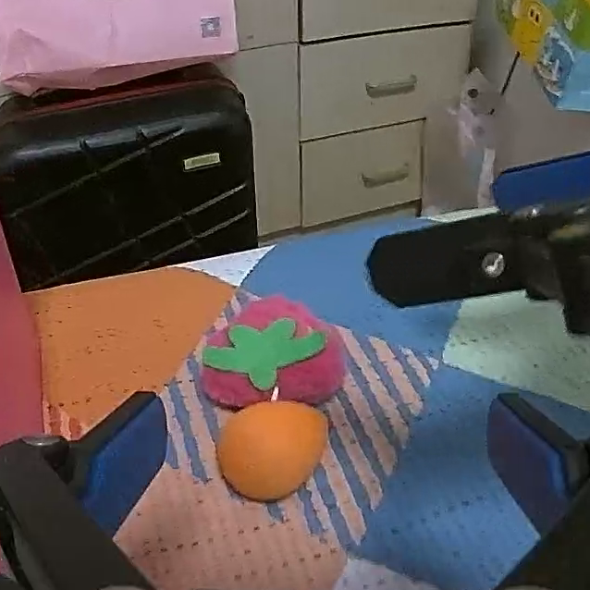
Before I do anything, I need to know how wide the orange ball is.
45 millimeters

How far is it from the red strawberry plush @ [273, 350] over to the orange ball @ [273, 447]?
49 millimeters

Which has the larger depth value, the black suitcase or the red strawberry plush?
the black suitcase

